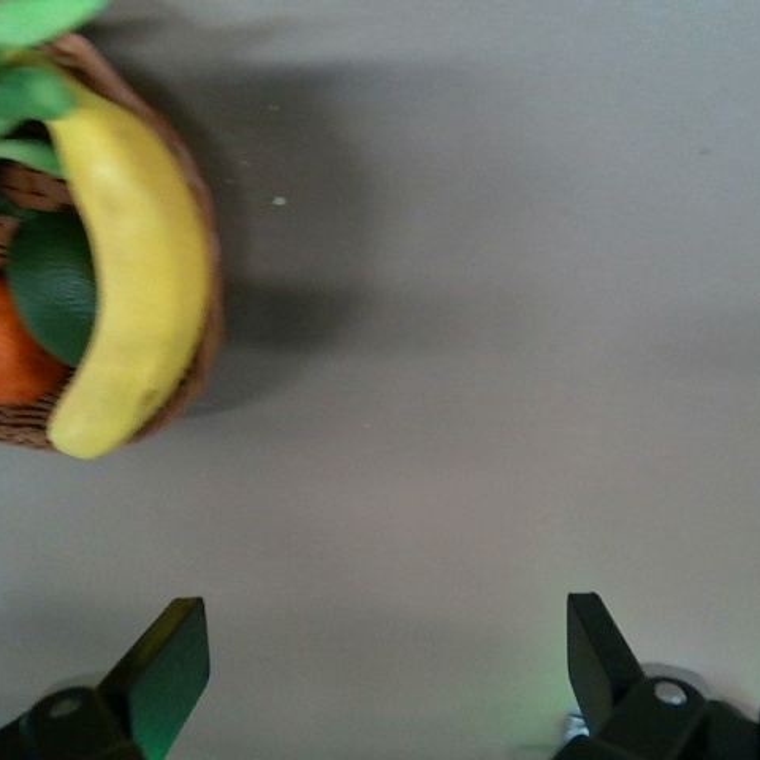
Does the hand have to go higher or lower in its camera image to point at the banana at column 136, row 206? up
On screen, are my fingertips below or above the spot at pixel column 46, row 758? above
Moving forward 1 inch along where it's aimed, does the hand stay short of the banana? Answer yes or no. yes
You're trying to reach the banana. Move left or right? left
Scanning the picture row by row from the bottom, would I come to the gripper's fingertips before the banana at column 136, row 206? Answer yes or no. yes
